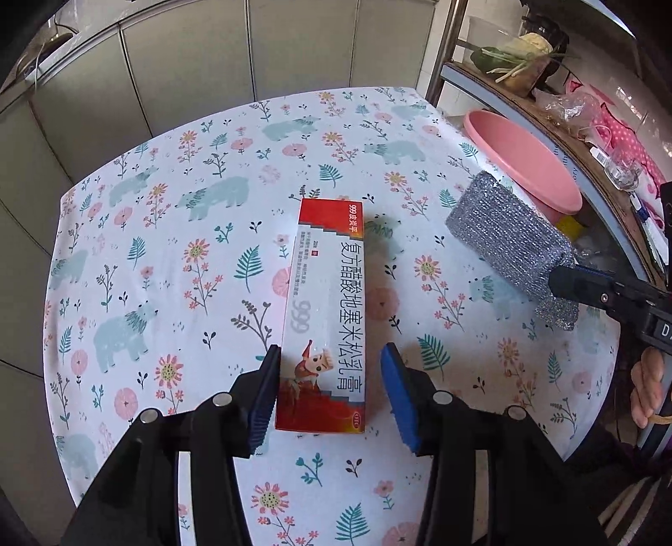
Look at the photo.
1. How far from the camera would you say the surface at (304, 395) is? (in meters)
Maybe 0.105m.
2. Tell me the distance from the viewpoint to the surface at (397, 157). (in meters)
Somewhere near 0.228m.
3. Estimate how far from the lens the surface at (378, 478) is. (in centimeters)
It's roughly 10.9cm from the lens.
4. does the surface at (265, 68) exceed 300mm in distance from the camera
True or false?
True.
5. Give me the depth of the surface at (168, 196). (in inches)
Somewhere near 7.4in.
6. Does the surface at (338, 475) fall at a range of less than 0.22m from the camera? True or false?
True.
